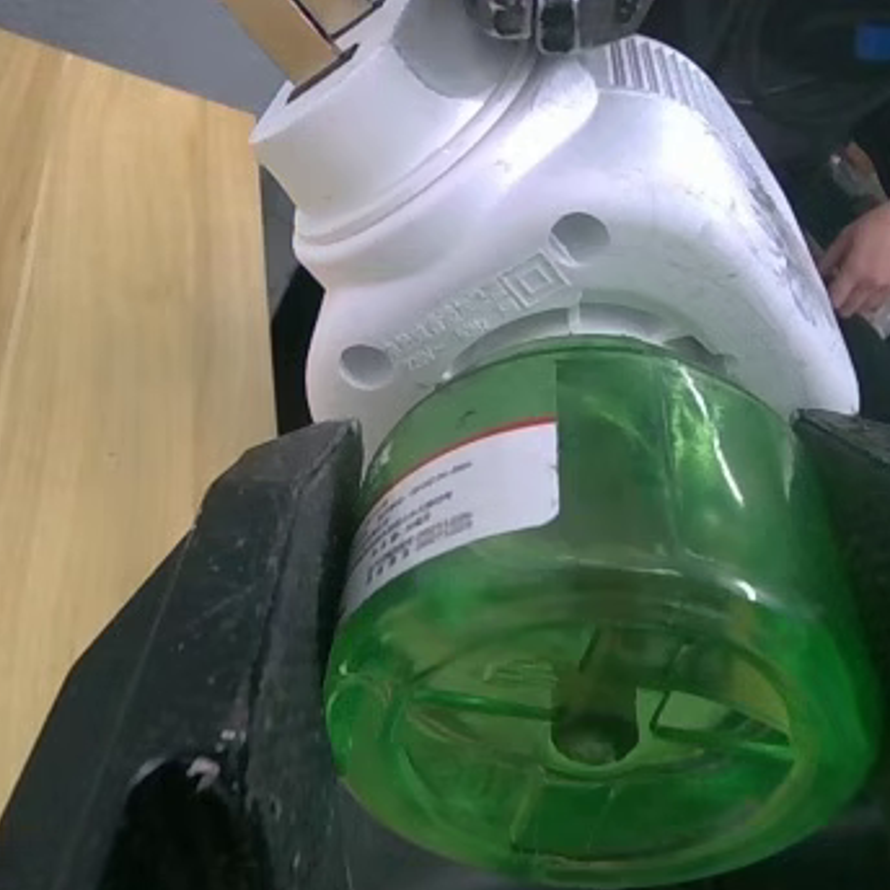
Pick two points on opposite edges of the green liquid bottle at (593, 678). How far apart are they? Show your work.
True size ~ 5.2 cm
Opposite edges: (499, 355), (654, 883)
Size in pixels = sqrt((654 - 499)**2 + (883 - 355)**2) = 550 px
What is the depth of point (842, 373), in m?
0.110
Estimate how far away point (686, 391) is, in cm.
9.0
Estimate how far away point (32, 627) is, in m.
0.287
